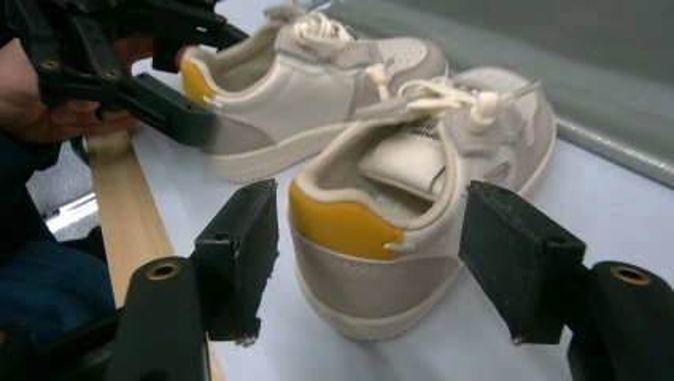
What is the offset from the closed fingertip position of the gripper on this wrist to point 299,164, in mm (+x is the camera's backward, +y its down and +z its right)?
(-98, -22, -31)

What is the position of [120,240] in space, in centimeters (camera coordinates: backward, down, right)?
(-21.4, 3.1, -13.5)

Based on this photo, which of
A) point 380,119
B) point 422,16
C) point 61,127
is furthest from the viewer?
point 422,16

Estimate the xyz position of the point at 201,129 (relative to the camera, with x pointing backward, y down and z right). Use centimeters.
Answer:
(-17.5, -3.1, -6.9)

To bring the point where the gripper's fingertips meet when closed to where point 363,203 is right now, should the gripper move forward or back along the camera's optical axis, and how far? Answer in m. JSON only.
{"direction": "back", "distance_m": 0.021}

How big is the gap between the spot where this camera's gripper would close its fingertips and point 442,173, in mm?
31

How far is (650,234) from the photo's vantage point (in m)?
0.15

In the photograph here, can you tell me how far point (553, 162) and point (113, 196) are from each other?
0.921ft

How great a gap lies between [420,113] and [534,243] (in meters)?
0.08

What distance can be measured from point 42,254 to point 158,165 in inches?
5.04

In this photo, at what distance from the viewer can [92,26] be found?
0.17 m

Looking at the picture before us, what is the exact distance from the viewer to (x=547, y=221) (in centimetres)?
7.4

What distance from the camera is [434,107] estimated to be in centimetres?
13.4

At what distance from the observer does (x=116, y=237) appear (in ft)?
0.71

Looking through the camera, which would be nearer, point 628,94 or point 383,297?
point 383,297

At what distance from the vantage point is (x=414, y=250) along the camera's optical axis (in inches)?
3.81

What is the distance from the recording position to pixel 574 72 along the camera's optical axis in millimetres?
225

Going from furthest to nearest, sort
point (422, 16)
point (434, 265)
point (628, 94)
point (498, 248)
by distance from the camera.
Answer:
point (422, 16), point (628, 94), point (434, 265), point (498, 248)

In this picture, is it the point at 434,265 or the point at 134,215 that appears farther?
the point at 134,215

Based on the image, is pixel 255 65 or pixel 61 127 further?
pixel 61 127

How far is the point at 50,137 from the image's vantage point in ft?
0.79

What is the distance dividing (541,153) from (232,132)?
0.517 ft

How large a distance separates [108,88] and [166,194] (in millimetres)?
71

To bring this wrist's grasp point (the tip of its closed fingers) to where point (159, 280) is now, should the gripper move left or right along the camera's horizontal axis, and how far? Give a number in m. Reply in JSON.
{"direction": "left", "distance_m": 0.041}

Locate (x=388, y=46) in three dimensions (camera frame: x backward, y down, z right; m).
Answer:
(-0.204, -0.085, 0.031)

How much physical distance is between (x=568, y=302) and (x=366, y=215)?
0.156 ft

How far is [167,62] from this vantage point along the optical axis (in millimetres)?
236
